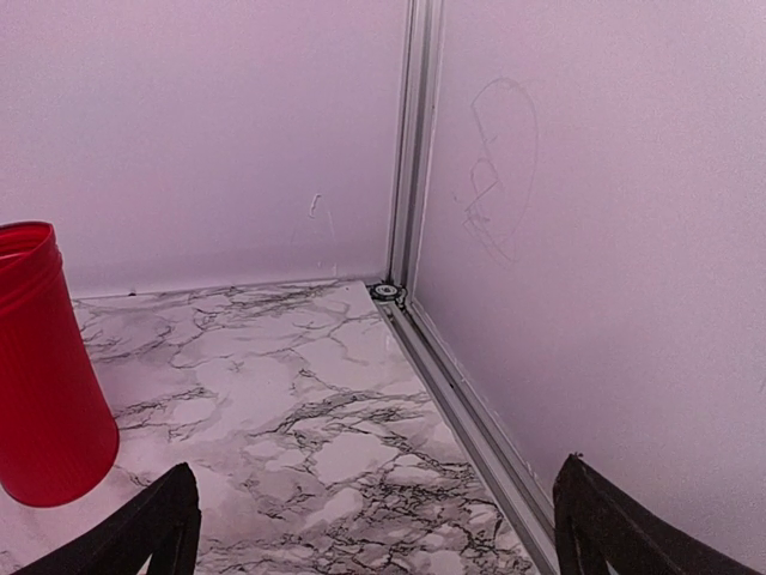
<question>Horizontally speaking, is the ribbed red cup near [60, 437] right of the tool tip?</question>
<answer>No.</answer>
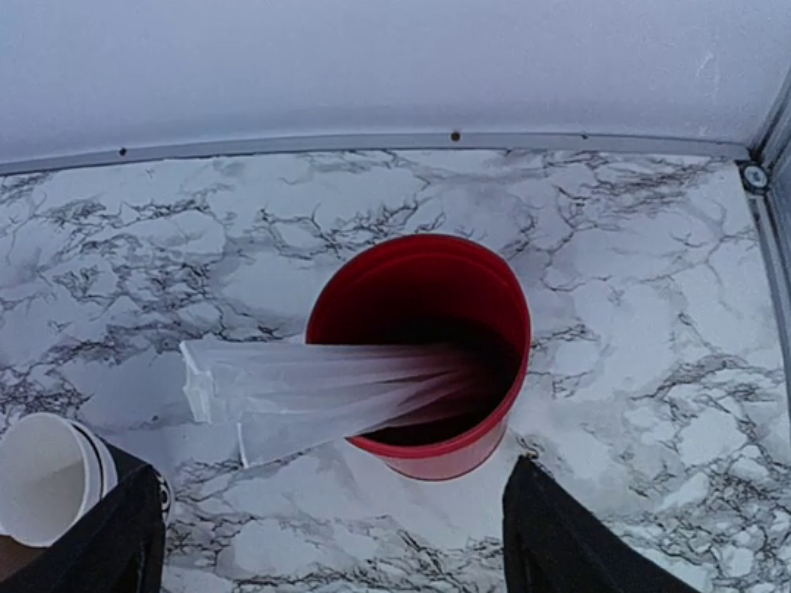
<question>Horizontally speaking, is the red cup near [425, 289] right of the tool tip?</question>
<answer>Yes.</answer>
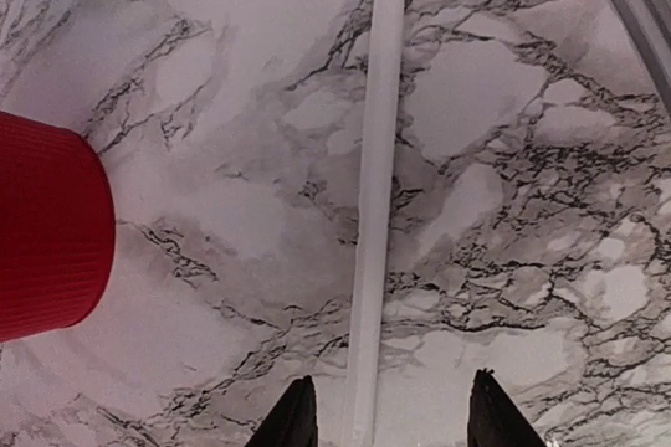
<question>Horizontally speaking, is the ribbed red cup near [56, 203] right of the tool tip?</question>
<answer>No.</answer>
